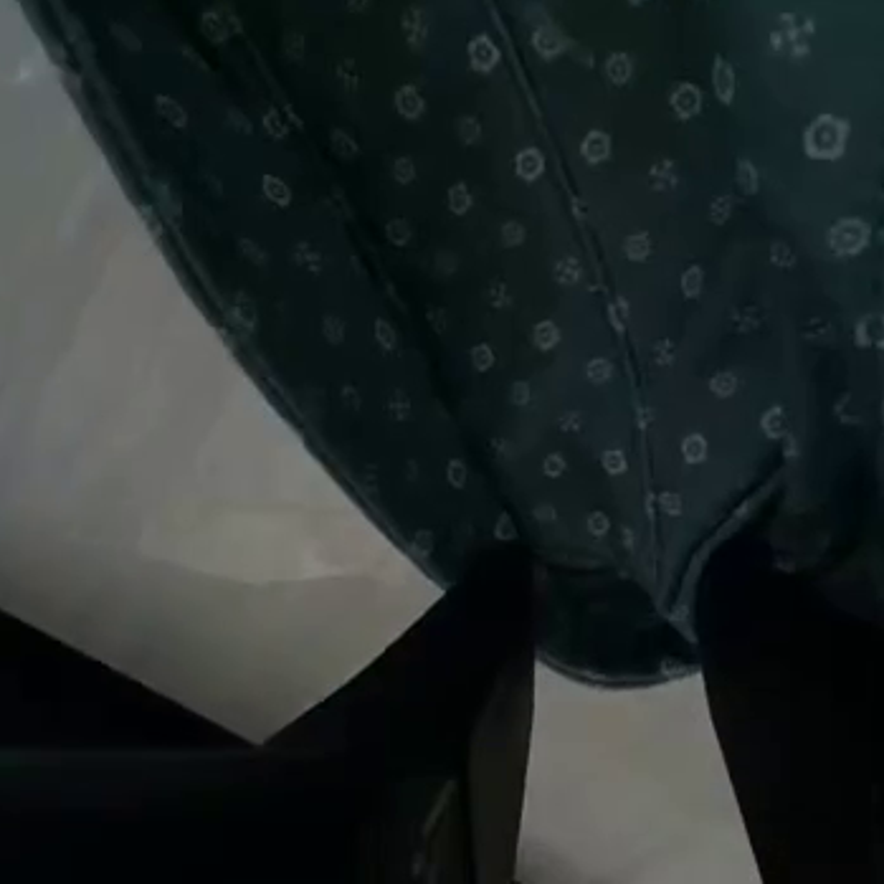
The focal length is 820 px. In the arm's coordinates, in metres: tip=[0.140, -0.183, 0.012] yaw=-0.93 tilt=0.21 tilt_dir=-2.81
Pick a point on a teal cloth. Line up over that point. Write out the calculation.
Teal cloth: pixel (837, 262)
Spot straight below the gripper: (629, 536)
Error right in the image: about 0.023 m
Error up in the image: about 0.040 m
Image right, in the arm's axes = (cos(yaw), sin(yaw)) = (cos(-0.93), sin(-0.93)) = (0.598, -0.802)
Image up, in the arm's axes = (-sin(yaw), cos(yaw)) = (0.802, 0.598)
Move = error right * image right + error up * image up = 0.023 * (0.598, -0.802) + 0.040 * (0.802, 0.598) = (0.046, 0.005) m
Target = tip + move = (0.140, -0.183) + (0.046, 0.005) = (0.186, -0.178) m
Distance to move = sqrt(0.046^2 + 0.005^2) = 0.046 m
Lined up before the move (within 0.02 m)? 0.046 >= 0.02, so no
